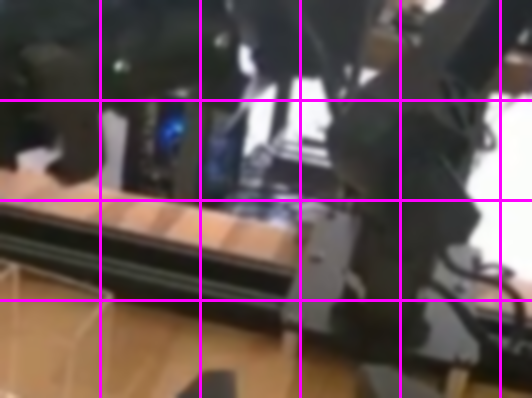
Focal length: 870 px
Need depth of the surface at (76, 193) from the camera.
73.3 cm.
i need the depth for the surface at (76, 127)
36.0 cm.
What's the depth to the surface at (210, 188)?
232.3 cm.
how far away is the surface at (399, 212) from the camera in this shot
53.1 cm.
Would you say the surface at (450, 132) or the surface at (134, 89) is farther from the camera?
The surface at (450, 132).
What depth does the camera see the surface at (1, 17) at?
40.5 cm.
